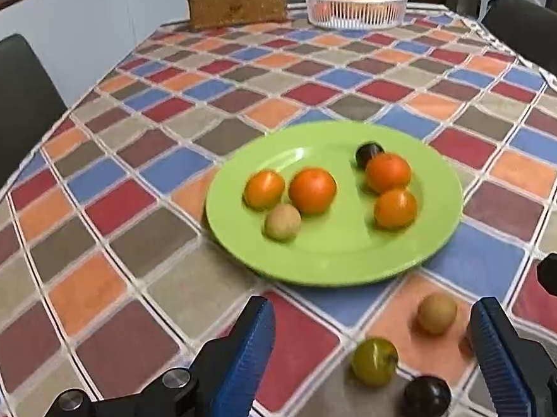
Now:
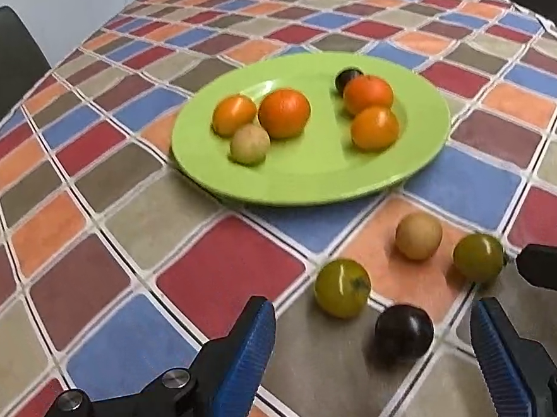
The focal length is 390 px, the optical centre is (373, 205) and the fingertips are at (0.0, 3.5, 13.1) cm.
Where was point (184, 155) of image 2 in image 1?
[219, 227]
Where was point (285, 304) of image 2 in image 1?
[325, 373]
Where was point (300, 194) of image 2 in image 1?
[332, 274]
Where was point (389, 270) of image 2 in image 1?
[413, 343]
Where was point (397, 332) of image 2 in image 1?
[421, 397]
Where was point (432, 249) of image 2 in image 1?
[448, 324]
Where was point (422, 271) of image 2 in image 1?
[440, 344]
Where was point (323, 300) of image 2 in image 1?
[358, 370]
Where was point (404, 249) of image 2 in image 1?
[425, 325]
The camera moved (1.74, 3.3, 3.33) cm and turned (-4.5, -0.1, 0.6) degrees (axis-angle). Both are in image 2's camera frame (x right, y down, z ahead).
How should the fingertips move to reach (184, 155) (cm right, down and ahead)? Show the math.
In image 1: (219, 227)
Lens distortion: too large to triangulate
Depth by eye ≈ 25.1 cm
Right of the camera ≈ -13.3 cm
Down from the camera ≈ -3.5 cm
From the fingertips = (right, down, depth) − fingertips = (-13.3, -3.5, 25.1) − (0.0, 3.5, 13.1) = (-13.3, -7.0, 12.0) cm
Would the fingertips close on that exact spot? no
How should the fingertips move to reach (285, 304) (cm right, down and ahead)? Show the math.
In image 1: (325, 373)
Lens distortion: significant, but it mostly cancels in the depth
Without the rotation = (325, 373) rotated by (4.5, 0.1, -0.6) degrees = (329, 338)
Disparity in x = 329 − 285 = 44 px
Pixels from centre = 329 − 373 = -44 px
Depth = (focal length × move right − pixels from centre × move ahead) ÷ disparity = (390 × 1.74 − (-44) × 3.33) ÷ 44 = (678.6 − (-146.52)) ÷ 44 = 825.12 ÷ 44 = 18.8 cm
Right of the camera ≈ -4.4 cm
Down from the camera ≈ 5.0 cm
From the fingertips = (right, down, depth) − fingertips = (-4.4, 5.0, 18.8) − (0.0, 3.5, 13.1) = (-4.4, 1.5, 5.7) cm
Would the fingertips close on that exact spot? no
